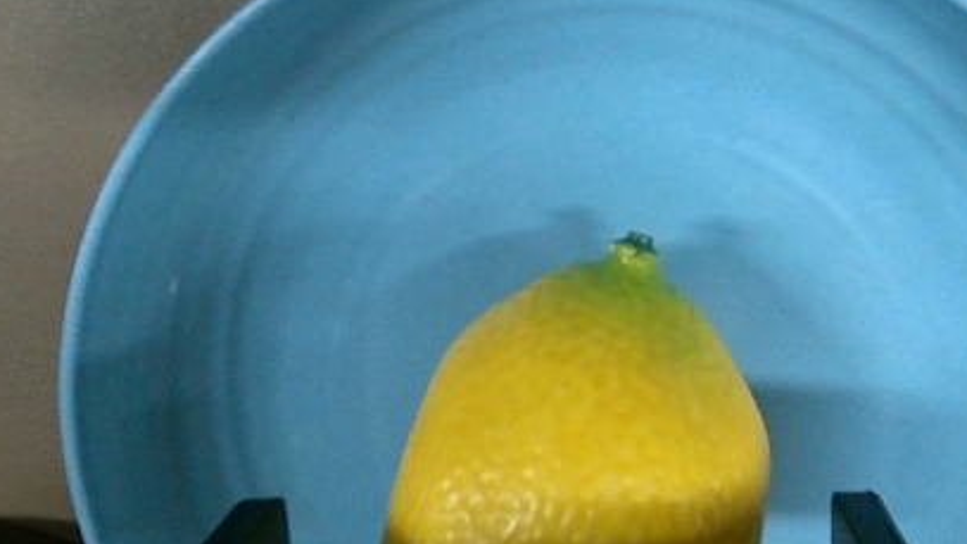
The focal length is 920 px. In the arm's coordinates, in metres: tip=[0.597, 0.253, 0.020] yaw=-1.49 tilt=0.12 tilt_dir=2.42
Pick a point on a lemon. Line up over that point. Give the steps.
Lemon: pixel (571, 516)
Where the gripper would land: (562, 507)
Gap right in the image ≈ 0.008 m
Gap up in the image ≈ 0.022 m
Image right, in the arm's axes = (cos(yaw), sin(yaw)) = (cos(-1.49), sin(-1.49)) = (0.081, -0.997)
Image up, in the arm's axes = (-sin(yaw), cos(yaw)) = (0.997, 0.081)
Move = gap right × image right + gap up × image up = 0.008 × (0.081, -0.997) + 0.022 × (0.997, 0.081) = (0.023, -0.006) m
Goal = tip + move = (0.597, 0.253) + (0.023, -0.006) = (0.620, 0.247) m
Length of the move = √(0.023² + (-0.006)²) = 0.024 m
Lined up to begin with (within 0.02 m)? 0.024 ≥ 0.02, so no
